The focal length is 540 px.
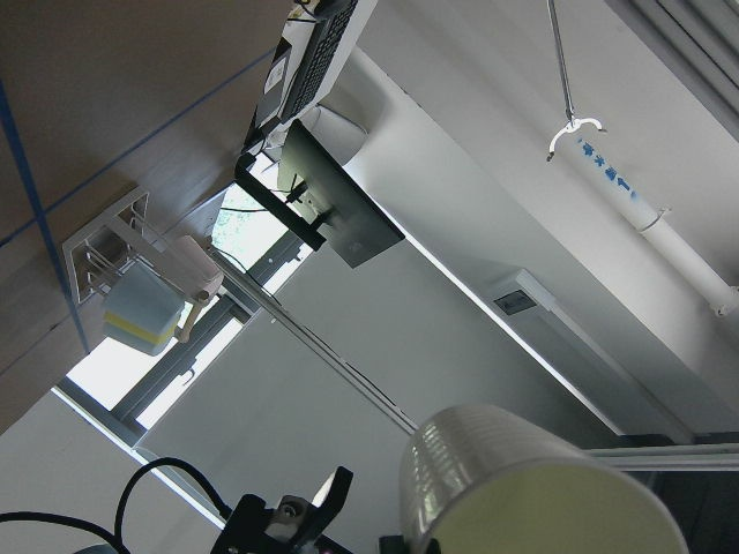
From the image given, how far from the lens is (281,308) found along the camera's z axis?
1.45 metres

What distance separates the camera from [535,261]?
262.1 cm

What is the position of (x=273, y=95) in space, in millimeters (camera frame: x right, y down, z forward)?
(-191, -365, 1060)

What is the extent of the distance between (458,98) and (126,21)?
7.078ft

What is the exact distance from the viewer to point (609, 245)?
2.50 metres

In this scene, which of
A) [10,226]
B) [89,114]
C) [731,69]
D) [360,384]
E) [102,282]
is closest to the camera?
[731,69]

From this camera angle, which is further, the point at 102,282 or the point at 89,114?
the point at 102,282

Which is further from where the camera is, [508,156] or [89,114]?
[508,156]

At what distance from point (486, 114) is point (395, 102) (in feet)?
1.38

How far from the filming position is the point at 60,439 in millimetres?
2211

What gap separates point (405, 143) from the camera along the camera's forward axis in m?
2.57

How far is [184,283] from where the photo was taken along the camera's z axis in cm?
71.6

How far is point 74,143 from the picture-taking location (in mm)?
521

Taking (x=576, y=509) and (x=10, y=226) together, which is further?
(x=10, y=226)

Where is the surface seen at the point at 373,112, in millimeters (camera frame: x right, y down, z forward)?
(16, -798, 2555)

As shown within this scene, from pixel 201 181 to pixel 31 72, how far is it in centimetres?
57.2

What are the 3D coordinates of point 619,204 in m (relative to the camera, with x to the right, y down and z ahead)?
(1.157, -0.350, 2.490)

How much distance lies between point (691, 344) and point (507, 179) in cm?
118.3

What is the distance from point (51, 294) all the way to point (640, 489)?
0.81 meters

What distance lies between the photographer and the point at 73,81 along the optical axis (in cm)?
44.7

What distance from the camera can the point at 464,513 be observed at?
8.27 inches

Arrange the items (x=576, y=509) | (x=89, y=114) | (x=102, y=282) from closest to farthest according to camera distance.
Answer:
(x=576, y=509)
(x=89, y=114)
(x=102, y=282)

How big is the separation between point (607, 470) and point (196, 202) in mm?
985
